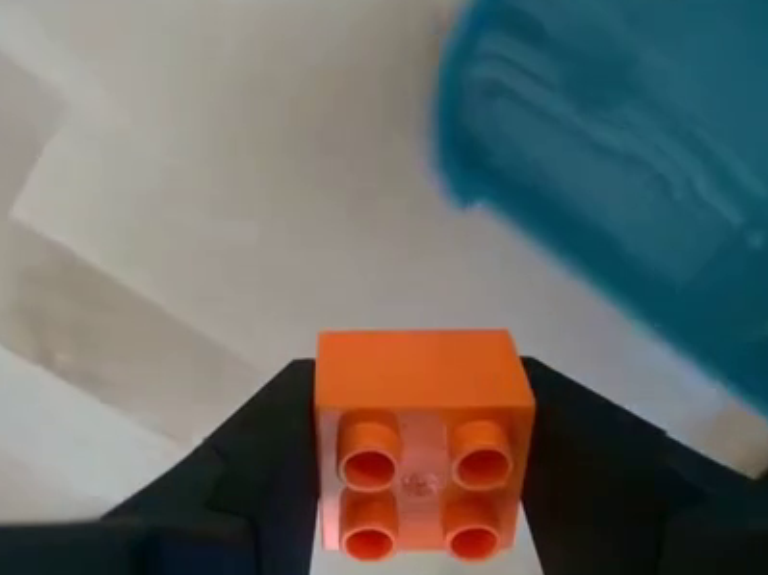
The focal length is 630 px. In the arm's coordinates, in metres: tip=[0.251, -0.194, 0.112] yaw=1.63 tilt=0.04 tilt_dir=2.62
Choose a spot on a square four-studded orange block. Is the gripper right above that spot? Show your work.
Square four-studded orange block: pixel (422, 439)
Spot straight below the gripper: (402, 393)
Gap right in the picture ≈ 0.000 m
Gap up in the picture ≈ 0.004 m
Picture right, in the arm's axes = (cos(yaw), sin(yaw)) = (cos(1.63), sin(1.63)) = (-0.059, 0.998)
Picture up, in the arm's axes = (-sin(yaw), cos(yaw)) = (-0.998, -0.059)
Move = gap right × picture right + gap up × picture up = 0.000 × (-0.059, 0.998) + 0.004 × (-0.998, -0.059) = (-0.004, 0.000) m
Goal = tip + move = (0.251, -0.194) + (-0.004, 0.000) = (0.247, -0.194) m
Distance to move = √((-0.004)² + 0.000²) = 0.004 m
Lined up (within 0.02 m)? 0.004 < 0.02, so yes
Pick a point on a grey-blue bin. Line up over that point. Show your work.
Grey-blue bin: pixel (713, 154)
Spot straight below the gripper: (402, 393)
Gap right in the picture ≈ 0.127 m
Gap up in the picture ≈ 0.027 m
Picture right, in the arm's axes = (cos(yaw), sin(yaw)) = (cos(1.63), sin(1.63)) = (-0.059, 0.998)
Picture up, in the arm's axes = (-sin(yaw), cos(yaw)) = (-0.998, -0.059)
Move = gap right × picture right + gap up × picture up = 0.127 × (-0.059, 0.998) + 0.027 × (-0.998, -0.059) = (-0.034, 0.125) m
Goal = tip + move = (0.251, -0.194) + (-0.034, 0.125) = (0.217, -0.069) m
Distance to move = √((-0.034)² + 0.125²) = 0.130 m
Lined up before moving (within 0.02 m)? 0.130 ≥ 0.02, so no
